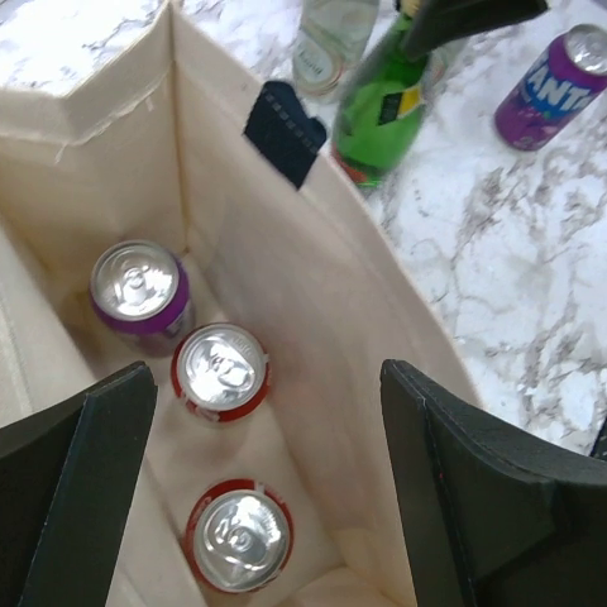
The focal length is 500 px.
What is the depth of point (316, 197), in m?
0.223
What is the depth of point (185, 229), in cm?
40.4
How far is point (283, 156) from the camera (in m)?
0.219
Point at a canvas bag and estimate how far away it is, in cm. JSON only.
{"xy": [28, 182], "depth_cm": 24.7}
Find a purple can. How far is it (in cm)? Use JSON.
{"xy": [579, 62], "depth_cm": 42.5}
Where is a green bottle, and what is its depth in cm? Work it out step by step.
Pixel: (382, 108)
Edges: (355, 76), (425, 111)
Span in the image = sqrt((425 - 355)^2 + (111 - 76)^2) = 78 px
True span: about 5.8 cm
Depth = focal length * true span / span in the image = 500 * 5.8 / 78 = 37.2 cm
